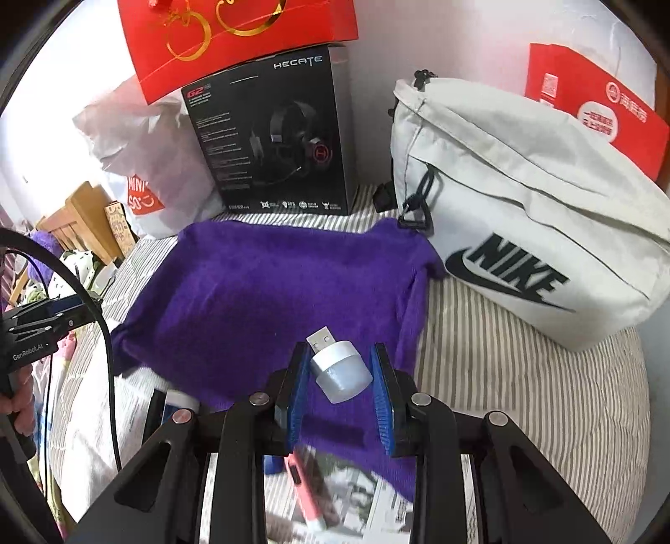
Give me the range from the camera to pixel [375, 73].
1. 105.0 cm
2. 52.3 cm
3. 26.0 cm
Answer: 3
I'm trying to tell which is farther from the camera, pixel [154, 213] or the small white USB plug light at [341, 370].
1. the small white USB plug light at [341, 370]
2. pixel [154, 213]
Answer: 2
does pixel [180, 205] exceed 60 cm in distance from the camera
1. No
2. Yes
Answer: 1
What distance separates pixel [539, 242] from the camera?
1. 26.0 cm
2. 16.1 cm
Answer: 2
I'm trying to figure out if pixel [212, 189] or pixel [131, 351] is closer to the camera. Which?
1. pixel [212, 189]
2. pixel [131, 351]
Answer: 2
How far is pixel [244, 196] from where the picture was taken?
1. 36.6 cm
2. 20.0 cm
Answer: 1
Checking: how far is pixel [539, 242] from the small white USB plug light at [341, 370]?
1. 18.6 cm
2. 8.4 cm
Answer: 1
